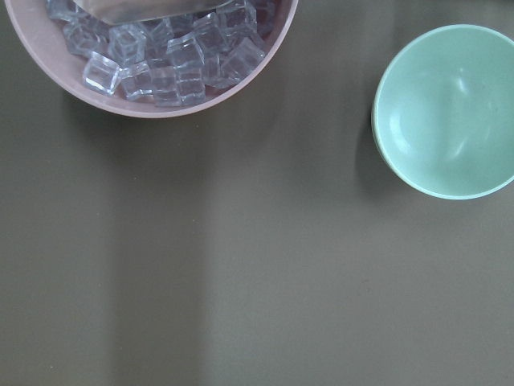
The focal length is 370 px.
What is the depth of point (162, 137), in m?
0.347
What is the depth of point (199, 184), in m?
0.350
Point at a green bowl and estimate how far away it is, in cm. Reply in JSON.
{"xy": [446, 112], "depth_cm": 34.2}
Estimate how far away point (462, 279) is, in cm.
35.9
